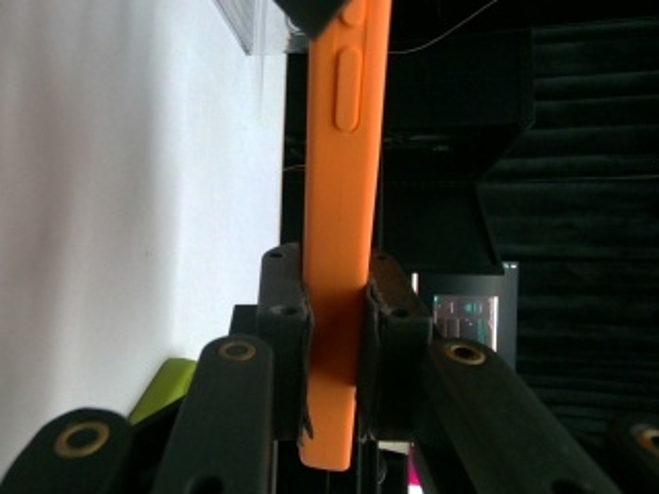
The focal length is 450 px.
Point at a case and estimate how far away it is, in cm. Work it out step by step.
Pixel: (342, 196)
Endpoints: (304, 231), (372, 236)
Apparent size = √((372 - 304)² + (236 - 231)²) = 68 px
Actual size ≈ 1.2 cm
Distance from the camera = focal length × actual size / apparent size = 450 × 1.2 / 68 = 7.9 cm
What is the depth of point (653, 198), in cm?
198.9
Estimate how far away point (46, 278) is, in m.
0.142
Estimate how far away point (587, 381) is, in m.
2.123
